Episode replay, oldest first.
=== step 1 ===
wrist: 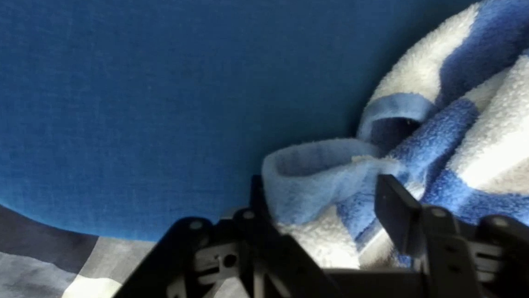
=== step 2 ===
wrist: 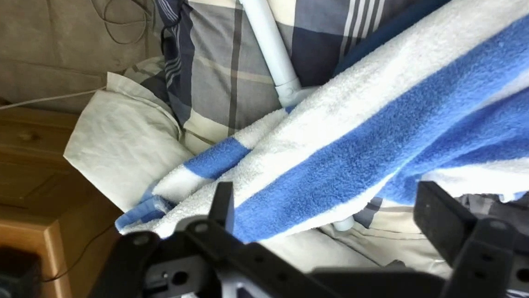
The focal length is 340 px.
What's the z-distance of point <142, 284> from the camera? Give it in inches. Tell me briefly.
It's 3.5 inches away.
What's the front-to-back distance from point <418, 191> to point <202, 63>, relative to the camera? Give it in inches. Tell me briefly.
My estimate is 11.8 inches.
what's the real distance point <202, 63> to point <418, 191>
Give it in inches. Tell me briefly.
It's about 14.4 inches.
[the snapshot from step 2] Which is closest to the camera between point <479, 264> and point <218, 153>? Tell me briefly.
I'd say point <479, 264>.
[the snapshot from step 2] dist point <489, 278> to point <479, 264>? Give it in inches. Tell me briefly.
The distance is about 0.2 inches.
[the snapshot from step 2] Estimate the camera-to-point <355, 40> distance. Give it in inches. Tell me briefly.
That's 16.0 inches.
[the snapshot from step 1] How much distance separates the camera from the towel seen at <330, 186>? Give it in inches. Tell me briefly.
Close to 5.8 inches.
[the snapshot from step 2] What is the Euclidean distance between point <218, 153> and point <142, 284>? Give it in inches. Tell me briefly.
It's about 13.9 inches.
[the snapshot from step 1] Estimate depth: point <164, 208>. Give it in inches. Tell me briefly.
Looks like 6.9 inches.
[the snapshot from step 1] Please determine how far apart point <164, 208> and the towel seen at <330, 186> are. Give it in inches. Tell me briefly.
Roughly 3.4 inches.
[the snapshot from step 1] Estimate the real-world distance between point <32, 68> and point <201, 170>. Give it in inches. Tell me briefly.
Around 3.3 inches, point to point.
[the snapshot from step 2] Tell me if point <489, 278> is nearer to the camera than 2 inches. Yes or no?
no
